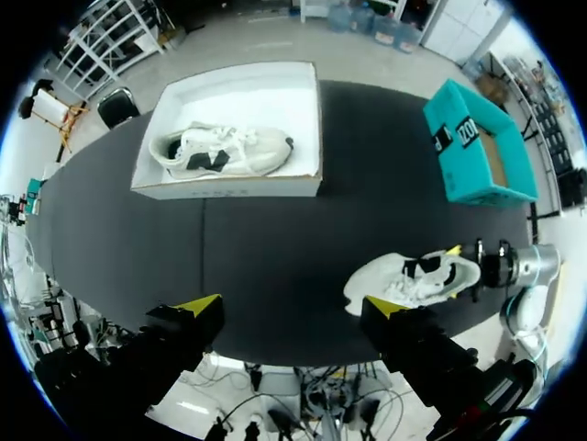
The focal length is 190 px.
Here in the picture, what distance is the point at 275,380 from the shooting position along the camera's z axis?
0.855m

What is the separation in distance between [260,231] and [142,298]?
1.226 feet

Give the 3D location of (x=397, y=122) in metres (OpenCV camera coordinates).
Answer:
(0.265, -0.261, 0.392)

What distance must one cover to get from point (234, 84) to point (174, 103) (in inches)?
6.96

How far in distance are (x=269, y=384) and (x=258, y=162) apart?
113.0cm

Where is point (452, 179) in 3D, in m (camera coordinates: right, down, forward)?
(0.379, -0.109, 0.338)

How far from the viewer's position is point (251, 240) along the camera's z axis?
37.3 cm

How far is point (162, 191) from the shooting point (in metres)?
0.322

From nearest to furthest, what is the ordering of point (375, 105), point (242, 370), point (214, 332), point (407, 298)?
point (214, 332), point (407, 298), point (375, 105), point (242, 370)

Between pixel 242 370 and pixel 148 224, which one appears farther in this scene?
pixel 242 370

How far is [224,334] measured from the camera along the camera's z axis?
356 mm

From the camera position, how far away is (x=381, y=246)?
364 millimetres

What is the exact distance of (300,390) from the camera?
825 millimetres

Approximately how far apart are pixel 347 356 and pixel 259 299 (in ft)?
0.774

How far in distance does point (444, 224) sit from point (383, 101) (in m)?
0.353

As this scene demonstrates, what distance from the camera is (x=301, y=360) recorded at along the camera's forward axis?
1.136ft

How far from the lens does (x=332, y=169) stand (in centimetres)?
38.3

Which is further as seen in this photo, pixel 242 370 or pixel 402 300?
pixel 242 370

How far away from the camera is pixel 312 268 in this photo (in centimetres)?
36.5

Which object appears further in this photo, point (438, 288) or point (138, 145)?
point (138, 145)

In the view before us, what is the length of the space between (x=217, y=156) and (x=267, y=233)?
175mm

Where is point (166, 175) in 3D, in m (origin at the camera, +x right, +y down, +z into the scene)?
(-0.312, -0.123, 0.390)

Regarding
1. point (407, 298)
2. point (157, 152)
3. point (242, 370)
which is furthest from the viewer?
point (242, 370)
